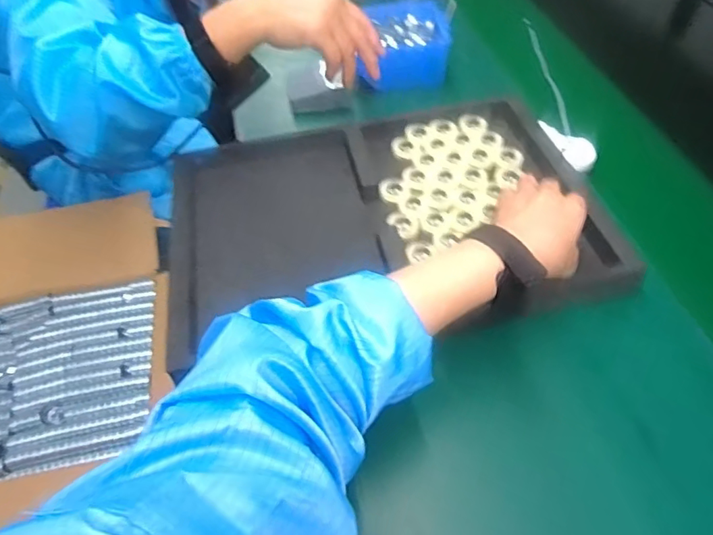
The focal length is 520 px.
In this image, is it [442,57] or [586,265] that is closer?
[586,265]

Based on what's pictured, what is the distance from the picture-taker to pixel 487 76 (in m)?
0.729

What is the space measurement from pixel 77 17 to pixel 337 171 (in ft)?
1.088

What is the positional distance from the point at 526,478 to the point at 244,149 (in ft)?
1.446

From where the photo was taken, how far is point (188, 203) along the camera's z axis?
21.54 inches

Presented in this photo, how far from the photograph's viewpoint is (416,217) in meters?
0.523

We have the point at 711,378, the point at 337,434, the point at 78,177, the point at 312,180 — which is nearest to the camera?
the point at 337,434

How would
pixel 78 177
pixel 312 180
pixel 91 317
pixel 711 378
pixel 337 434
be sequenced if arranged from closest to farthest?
pixel 337 434, pixel 711 378, pixel 312 180, pixel 91 317, pixel 78 177

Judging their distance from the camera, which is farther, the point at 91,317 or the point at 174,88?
the point at 91,317

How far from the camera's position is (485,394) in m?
0.432

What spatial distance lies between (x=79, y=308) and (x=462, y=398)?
1.677 ft

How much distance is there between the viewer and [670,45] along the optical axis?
1.354 meters

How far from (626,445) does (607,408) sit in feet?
0.099

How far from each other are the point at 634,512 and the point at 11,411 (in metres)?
0.626

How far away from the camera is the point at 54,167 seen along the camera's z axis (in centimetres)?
84.4

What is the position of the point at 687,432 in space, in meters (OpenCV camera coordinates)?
(0.259, 0.129, 0.404)

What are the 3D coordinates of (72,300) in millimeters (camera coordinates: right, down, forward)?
(-375, 43, 684)

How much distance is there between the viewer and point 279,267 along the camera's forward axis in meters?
0.514

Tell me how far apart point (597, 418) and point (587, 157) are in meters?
0.290

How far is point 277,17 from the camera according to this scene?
1.652 feet

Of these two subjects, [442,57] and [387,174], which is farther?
[442,57]

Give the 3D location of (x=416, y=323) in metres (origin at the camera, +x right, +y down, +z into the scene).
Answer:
(0.039, 0.036, 0.333)

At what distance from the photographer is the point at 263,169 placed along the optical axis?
1.906 ft
